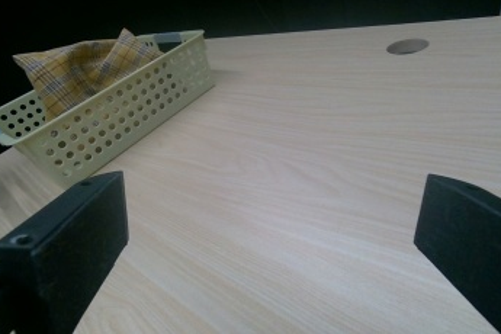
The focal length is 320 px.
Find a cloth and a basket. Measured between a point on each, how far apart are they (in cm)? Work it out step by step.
Cloth: pixel (71, 70), depth ≈ 39.2 cm
Basket: pixel (71, 144), depth ≈ 36.7 cm
Offset in the image plane ≈ 9.5 cm
Depth offset = 39.2 - 36.7 = 2.5 cm
Total distance = √(offset in the image plane² + depth offset²) = √(9.5² + 2.5²) = 9.8 cm
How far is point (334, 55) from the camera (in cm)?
45.1
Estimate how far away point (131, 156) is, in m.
0.404
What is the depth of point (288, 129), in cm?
33.9
